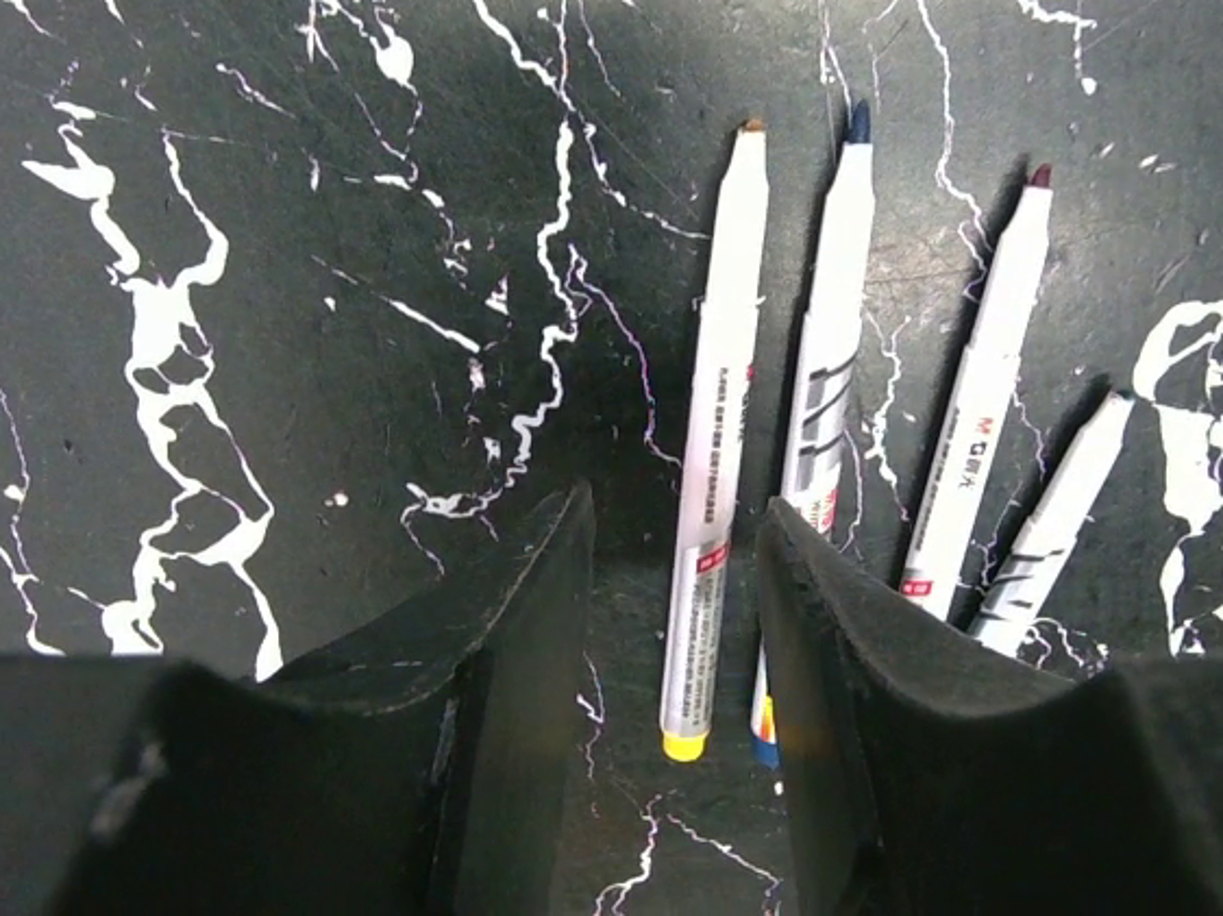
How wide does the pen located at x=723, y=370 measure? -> Approximately 0.4 in.
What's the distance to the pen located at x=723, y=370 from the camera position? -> Approximately 6.0 in.
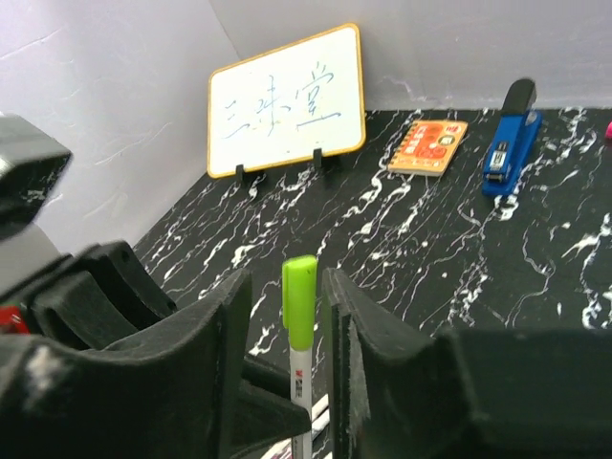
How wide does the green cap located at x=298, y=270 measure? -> Approximately 0.6 in.
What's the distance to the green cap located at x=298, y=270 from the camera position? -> Approximately 6.1 in.
